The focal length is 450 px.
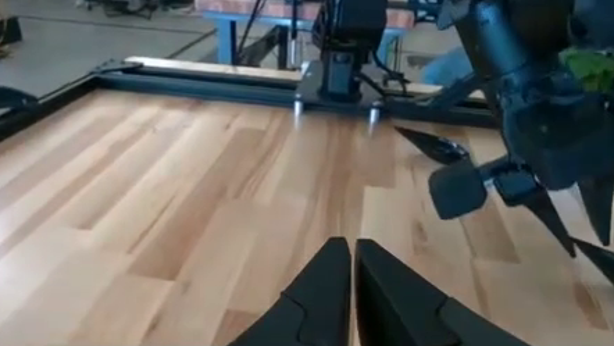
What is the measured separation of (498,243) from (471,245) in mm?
24

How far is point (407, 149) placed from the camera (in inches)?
22.03

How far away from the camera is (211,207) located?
42.0cm

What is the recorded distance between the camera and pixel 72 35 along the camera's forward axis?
14.020 ft

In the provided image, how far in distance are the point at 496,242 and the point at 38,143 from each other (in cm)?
50.1

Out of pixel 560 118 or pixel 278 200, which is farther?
pixel 278 200

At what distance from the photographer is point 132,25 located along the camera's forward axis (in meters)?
4.673

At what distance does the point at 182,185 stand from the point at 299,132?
0.188 metres

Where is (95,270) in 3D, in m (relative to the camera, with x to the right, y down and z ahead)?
(-0.158, 0.073, 0.335)

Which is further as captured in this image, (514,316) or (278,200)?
(278,200)

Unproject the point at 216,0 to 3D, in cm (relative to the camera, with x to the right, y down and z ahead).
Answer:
(-32.7, -62.0, 164.0)

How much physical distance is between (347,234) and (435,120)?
1.037ft

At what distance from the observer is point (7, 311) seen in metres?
0.295

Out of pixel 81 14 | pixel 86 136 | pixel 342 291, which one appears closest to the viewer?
pixel 342 291

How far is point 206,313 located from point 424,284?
252mm

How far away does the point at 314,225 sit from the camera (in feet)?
1.321

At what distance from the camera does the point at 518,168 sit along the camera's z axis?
332mm

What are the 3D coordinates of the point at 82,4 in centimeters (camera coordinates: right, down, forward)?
(-238.4, -178.6, 485.1)

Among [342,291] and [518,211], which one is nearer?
[342,291]

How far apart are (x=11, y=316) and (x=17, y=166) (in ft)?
0.759

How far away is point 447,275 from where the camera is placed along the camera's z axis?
13.77 inches

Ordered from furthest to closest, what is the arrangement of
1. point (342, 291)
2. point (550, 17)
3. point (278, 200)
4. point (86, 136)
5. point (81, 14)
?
point (81, 14) → point (86, 136) → point (278, 200) → point (550, 17) → point (342, 291)

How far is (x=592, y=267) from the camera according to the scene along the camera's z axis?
0.367 meters
